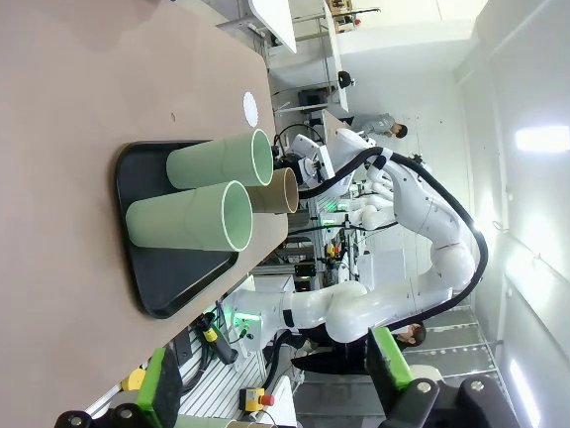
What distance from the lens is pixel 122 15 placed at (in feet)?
1.502

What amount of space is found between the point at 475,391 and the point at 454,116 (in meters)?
5.288

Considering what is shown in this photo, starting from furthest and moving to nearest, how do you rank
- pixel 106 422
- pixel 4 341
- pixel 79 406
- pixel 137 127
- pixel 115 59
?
1. pixel 137 127
2. pixel 115 59
3. pixel 79 406
4. pixel 4 341
5. pixel 106 422

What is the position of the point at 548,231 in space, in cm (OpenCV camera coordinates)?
(254.2, 16.8, 280.8)

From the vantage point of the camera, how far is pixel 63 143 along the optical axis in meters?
0.359

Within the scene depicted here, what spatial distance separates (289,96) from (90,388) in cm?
446.4

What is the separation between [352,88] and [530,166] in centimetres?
266.3

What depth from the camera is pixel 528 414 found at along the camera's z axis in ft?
8.841

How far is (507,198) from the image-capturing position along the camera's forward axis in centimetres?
369.7

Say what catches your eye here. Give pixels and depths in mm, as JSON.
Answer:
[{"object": "cups", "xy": [189, 229], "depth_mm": 420}]

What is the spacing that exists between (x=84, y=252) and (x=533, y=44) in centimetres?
397.4

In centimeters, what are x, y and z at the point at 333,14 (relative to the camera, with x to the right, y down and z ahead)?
(64.4, -254.9, 409.5)

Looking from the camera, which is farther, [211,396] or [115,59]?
[211,396]

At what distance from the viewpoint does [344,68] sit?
14.734ft

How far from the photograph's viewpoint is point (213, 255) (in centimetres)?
71.9

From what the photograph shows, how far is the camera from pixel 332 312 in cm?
94.8

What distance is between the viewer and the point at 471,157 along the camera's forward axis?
4.655 metres

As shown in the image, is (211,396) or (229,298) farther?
(229,298)
